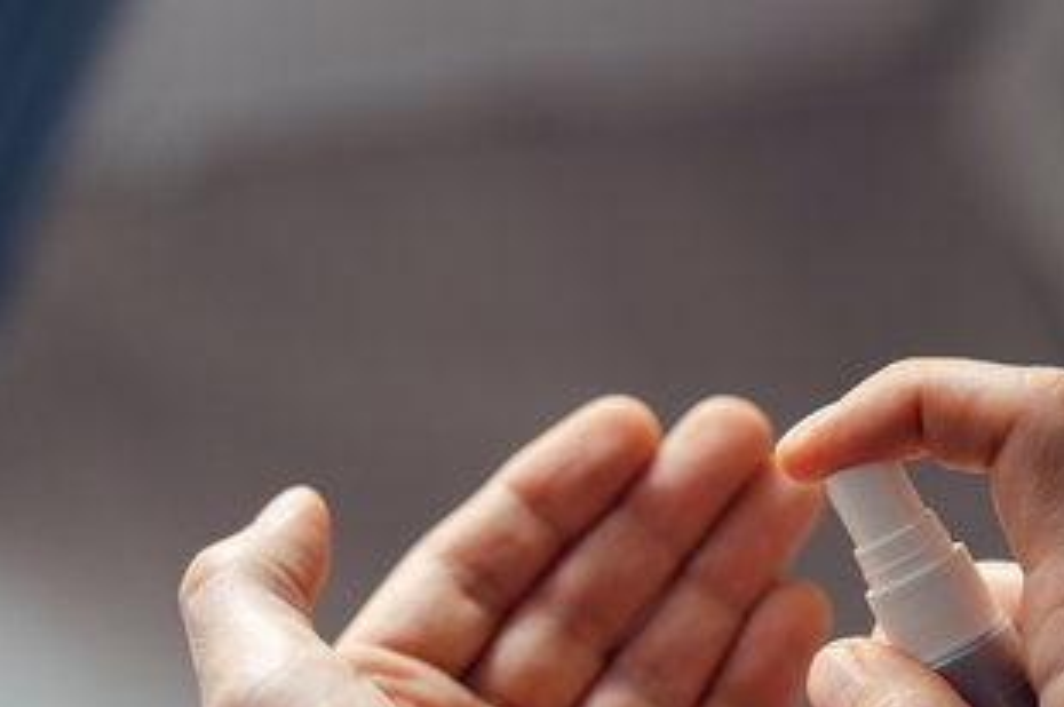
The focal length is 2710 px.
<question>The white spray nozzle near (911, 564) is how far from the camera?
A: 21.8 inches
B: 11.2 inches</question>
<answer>A: 21.8 inches</answer>
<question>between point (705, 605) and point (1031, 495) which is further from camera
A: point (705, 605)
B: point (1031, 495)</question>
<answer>A: point (705, 605)</answer>
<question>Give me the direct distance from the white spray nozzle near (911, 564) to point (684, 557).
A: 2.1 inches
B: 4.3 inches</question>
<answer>B: 4.3 inches</answer>
